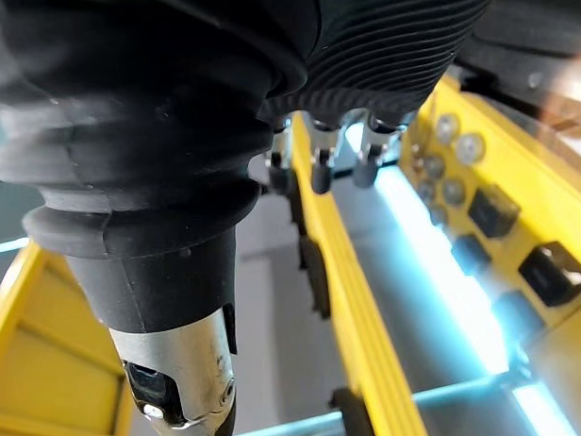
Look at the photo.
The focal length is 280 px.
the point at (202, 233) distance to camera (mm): 59
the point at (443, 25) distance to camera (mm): 82
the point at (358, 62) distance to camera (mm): 90
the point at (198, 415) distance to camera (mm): 84
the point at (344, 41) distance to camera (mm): 80
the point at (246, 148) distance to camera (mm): 61
